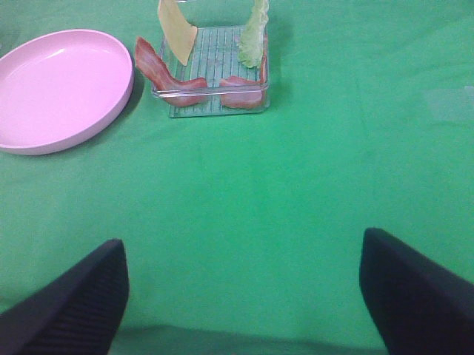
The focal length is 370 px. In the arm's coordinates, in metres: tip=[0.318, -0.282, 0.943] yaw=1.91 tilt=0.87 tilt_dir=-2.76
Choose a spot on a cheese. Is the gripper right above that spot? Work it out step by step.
Cheese: pixel (180, 32)
Where the gripper would land: (243, 327)
Gap right in the image ≈ -0.078 m
Gap up in the image ≈ 0.364 m
Image right, in the arm's axes = (cos(yaw), sin(yaw)) = (cos(1.91), sin(1.91)) = (-0.333, 0.943)
Image up, in the arm's axes = (-sin(yaw), cos(yaw)) = (-0.943, -0.333)
Move = gap right × image right + gap up × image up = -0.078 × (-0.333, 0.943) + 0.364 × (-0.943, -0.333) = (-0.317, -0.195) m
Goal = tip + move = (0.318, -0.282) + (-0.317, -0.195) = (0.001, -0.477) m
Length of the move = √((-0.317)² + (-0.195)²) = 0.372 m
Lined up (within 0.02 m)? 0.372 ≥ 0.02, so no
